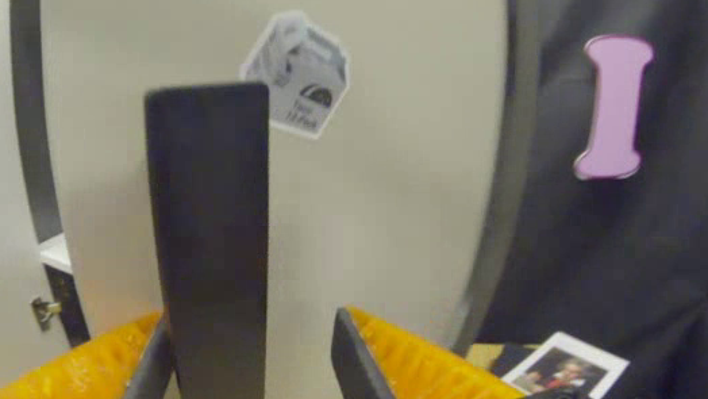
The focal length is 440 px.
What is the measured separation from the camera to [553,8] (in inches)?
26.53

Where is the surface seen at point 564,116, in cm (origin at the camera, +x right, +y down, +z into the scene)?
(41.8, -16.0, 75.4)

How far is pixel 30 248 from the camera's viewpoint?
1.353 feet

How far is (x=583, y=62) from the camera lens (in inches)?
27.48

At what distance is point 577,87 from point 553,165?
0.178 metres

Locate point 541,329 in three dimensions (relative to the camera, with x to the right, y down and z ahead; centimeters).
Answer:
(47.8, 36.3, 94.9)

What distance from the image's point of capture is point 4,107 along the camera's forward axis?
0.349 meters

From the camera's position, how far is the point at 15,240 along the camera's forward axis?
39.0 centimetres

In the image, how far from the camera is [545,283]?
0.904 meters

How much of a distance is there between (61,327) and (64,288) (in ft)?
0.224

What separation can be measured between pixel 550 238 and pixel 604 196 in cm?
15.5

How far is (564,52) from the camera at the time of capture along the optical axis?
0.702 meters

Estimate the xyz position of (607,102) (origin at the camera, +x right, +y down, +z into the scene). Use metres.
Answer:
(0.504, -0.183, 0.708)

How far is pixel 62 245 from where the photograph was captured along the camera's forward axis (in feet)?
1.461

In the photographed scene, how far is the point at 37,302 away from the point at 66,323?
77mm

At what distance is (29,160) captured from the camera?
0.401 m
